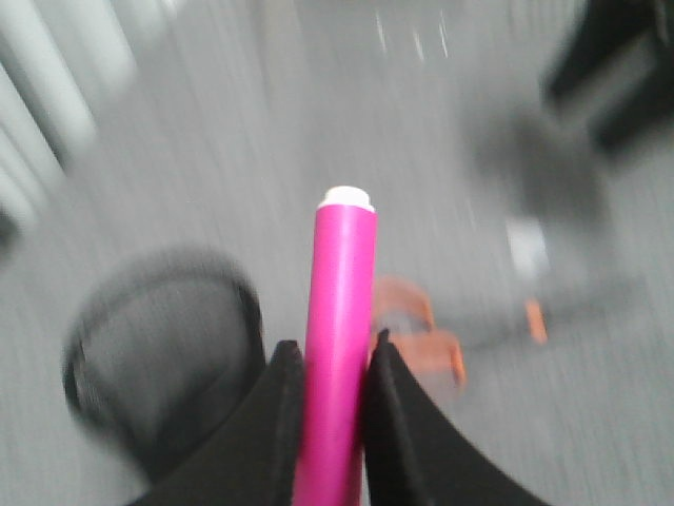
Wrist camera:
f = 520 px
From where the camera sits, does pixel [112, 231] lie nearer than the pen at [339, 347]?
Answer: no
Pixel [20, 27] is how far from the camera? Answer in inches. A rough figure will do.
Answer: 18in
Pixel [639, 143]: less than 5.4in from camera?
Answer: no
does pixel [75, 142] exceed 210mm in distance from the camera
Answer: yes
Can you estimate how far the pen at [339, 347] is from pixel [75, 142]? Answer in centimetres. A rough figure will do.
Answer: 49cm
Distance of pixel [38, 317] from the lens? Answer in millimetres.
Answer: 369mm
